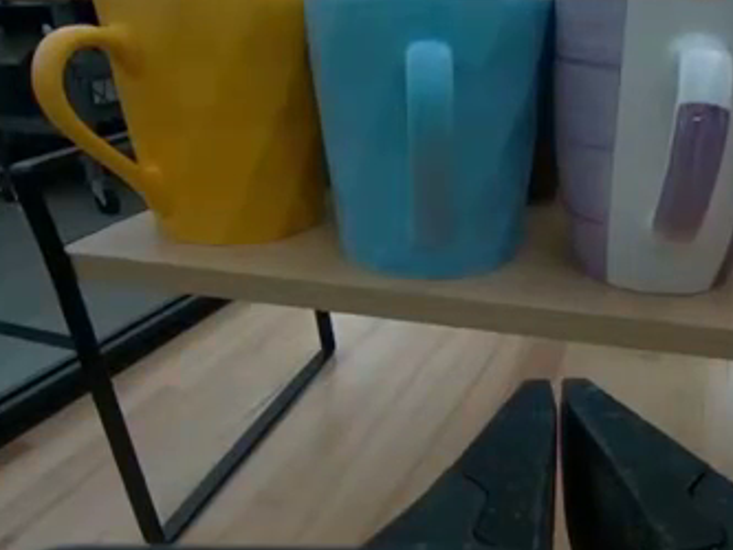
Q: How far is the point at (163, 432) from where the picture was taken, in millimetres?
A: 434
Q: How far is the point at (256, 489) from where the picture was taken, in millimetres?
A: 384
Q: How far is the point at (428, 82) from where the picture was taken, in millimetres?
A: 198
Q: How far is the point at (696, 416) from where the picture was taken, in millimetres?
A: 408
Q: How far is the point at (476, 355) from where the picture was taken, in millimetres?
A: 497
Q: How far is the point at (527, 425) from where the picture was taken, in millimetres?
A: 84
